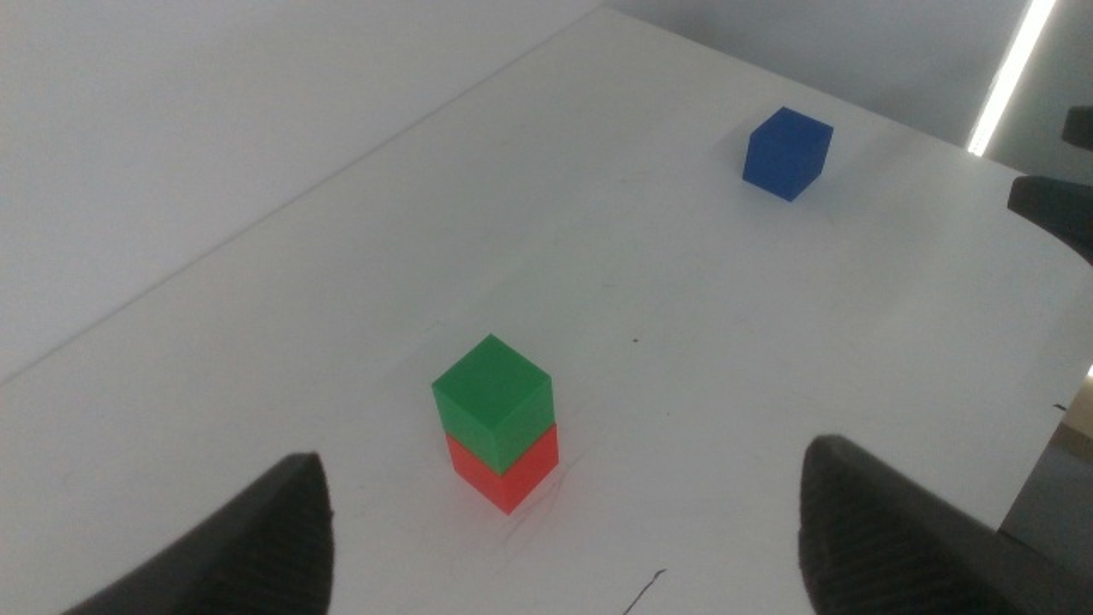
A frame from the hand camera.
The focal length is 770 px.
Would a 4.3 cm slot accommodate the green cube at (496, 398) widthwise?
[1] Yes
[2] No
[2]
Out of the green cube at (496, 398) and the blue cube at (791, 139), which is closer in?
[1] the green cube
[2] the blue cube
[1]
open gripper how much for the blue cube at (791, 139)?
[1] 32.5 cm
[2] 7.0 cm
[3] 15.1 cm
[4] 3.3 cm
[2]
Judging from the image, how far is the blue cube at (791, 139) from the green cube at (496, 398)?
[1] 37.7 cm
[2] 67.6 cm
[1]
